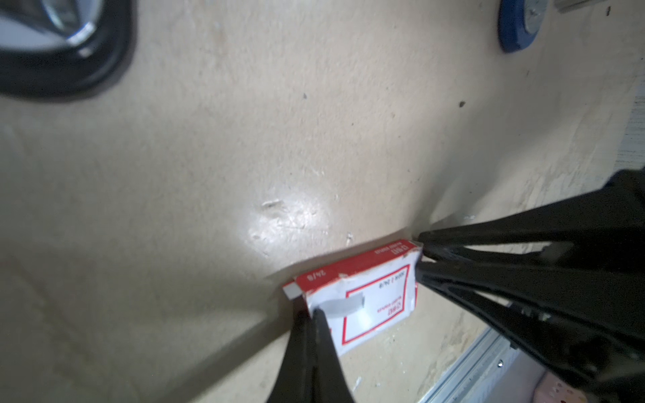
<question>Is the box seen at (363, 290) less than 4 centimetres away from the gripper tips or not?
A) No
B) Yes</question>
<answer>B) Yes</answer>
